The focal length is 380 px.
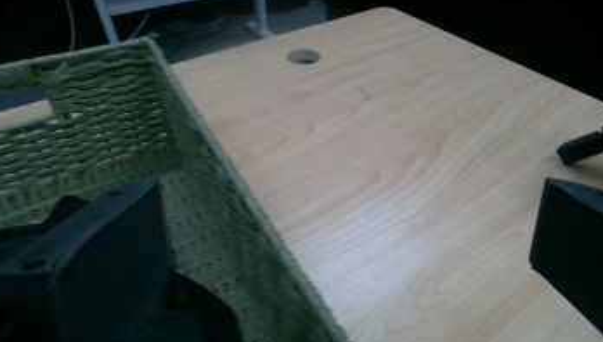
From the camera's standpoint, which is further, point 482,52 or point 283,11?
point 283,11

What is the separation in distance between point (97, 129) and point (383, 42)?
0.437 metres

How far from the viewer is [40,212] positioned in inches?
13.11

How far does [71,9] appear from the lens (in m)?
1.699

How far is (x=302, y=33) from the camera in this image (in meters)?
0.620

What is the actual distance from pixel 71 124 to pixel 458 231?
353 millimetres

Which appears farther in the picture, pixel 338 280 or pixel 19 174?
pixel 19 174

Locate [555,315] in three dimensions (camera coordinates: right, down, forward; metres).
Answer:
(0.187, 0.106, 0.269)

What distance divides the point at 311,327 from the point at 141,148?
0.956 ft

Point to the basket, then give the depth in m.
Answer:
(75,136), 0.345 m

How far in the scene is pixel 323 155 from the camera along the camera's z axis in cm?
40.0

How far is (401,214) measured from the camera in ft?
1.114

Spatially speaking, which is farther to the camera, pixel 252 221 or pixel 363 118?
pixel 363 118

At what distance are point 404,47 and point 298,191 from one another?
1.144 feet

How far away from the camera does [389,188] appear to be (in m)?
0.363

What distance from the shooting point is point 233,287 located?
282mm

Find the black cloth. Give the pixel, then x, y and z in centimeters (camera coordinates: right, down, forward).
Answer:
(179, 334), at (-7.0, 9.4, 21.7)

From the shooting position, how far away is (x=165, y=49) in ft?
6.771

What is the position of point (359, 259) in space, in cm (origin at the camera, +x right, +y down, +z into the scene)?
(4.8, 7.2, 30.5)
